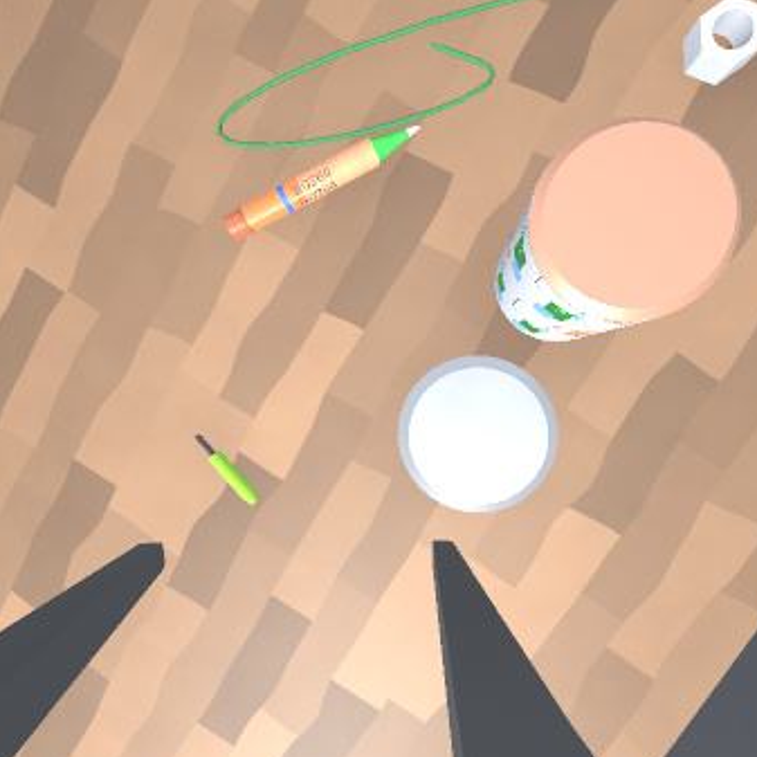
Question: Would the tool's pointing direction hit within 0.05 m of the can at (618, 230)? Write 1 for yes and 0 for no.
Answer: 0

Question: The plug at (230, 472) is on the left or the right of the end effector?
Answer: Left.

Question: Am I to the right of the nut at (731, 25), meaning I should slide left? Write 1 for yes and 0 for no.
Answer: 0

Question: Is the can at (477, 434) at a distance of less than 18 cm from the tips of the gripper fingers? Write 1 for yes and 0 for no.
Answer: 1

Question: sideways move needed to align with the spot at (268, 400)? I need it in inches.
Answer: Left by 2.6 in.

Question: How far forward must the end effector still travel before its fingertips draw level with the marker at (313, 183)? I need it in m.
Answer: Approx. 0.199 m.

